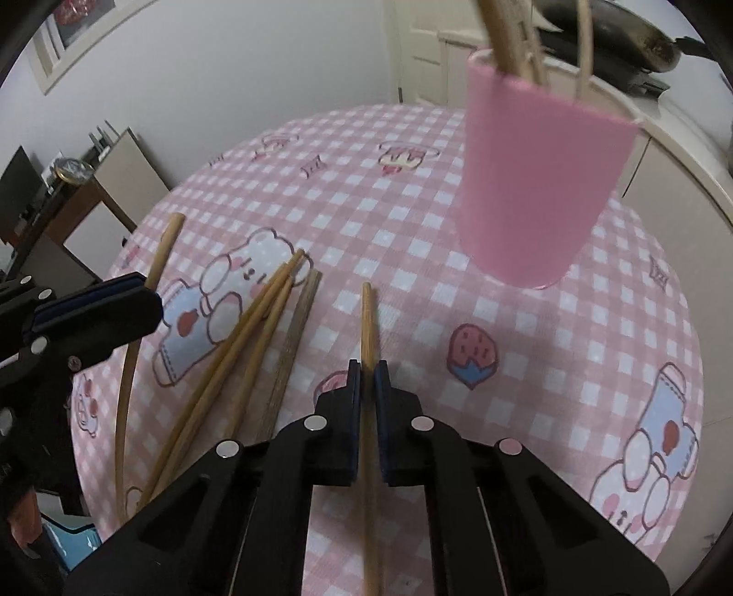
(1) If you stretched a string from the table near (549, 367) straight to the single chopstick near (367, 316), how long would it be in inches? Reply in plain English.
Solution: My estimate is 3.9 inches.
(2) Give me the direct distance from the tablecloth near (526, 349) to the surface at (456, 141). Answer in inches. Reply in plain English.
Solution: Approximately 7.4 inches.
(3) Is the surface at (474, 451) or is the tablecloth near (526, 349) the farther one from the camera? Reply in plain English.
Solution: The tablecloth near (526, 349), it's more distant.
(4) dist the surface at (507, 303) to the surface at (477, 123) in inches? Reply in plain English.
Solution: About 3.6 inches, straight-line.
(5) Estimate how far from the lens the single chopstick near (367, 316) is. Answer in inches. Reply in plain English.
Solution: Maybe 5.7 inches.
